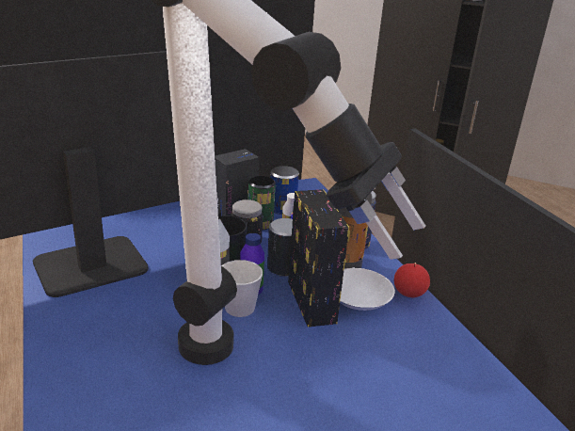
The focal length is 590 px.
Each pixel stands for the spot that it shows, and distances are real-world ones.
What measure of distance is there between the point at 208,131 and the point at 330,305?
0.444 m

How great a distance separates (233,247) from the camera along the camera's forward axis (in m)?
1.240

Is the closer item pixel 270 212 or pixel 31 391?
pixel 31 391

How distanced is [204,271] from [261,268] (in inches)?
8.38

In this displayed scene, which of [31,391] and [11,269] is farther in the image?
[11,269]

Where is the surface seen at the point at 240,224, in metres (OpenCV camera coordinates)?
(-0.104, 0.020, 1.294)

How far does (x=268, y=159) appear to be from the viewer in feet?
5.976

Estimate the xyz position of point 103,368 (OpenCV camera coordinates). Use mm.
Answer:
(-321, 267, 1011)

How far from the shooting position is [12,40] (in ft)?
4.598

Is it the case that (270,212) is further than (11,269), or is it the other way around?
(11,269)

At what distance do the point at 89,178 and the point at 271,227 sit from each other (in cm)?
38.7

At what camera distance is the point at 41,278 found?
1.216 metres

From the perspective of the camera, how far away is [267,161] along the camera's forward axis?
1.823m

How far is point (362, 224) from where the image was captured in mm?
1249

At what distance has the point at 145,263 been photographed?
128.6 cm

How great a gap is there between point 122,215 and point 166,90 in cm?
42.8

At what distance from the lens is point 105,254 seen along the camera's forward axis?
1309 millimetres

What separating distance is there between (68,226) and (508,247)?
109.1 cm

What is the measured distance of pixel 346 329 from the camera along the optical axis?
114.7 cm

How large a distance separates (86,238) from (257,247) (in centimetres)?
36.1

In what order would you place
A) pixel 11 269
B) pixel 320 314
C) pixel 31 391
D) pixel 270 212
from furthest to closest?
pixel 11 269
pixel 270 212
pixel 320 314
pixel 31 391

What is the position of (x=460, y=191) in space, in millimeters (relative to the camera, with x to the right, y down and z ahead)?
(473, -65, 1633)

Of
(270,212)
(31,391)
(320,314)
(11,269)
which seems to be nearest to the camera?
(31,391)
